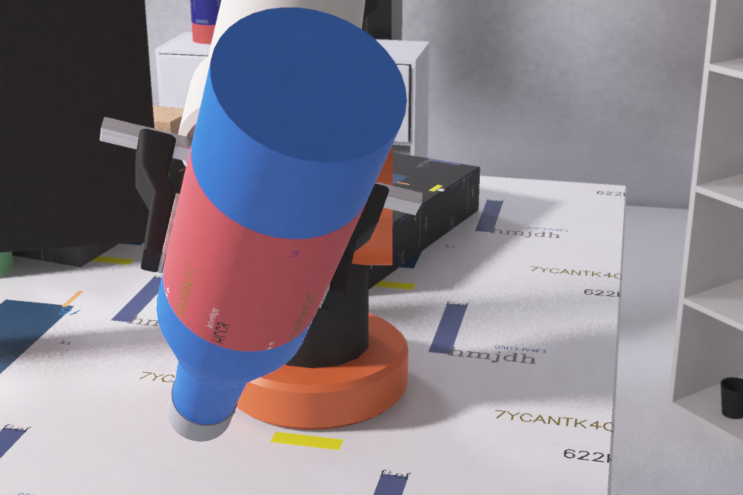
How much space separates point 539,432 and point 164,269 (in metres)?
0.433

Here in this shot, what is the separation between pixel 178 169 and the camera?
120.3cm

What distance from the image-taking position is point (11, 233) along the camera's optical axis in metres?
0.895

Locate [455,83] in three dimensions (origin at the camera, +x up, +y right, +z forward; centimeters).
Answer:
(56.2, 28.7, 393.9)

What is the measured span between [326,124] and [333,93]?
0.012m

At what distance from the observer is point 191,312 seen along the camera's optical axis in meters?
0.409

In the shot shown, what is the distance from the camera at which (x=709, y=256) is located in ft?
8.519

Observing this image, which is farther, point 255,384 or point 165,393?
point 165,393

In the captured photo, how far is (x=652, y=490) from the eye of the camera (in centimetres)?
238.2

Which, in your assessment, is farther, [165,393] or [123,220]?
[123,220]

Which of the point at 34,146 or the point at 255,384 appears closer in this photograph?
the point at 255,384

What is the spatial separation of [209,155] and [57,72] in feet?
1.809

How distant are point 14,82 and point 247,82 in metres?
0.569

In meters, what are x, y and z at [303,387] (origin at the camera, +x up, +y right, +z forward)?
(-0.095, -0.046, 0.784)

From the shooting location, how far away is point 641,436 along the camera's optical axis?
2578 millimetres

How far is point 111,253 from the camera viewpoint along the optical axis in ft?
3.597

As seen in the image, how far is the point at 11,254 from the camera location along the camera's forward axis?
3.490 feet
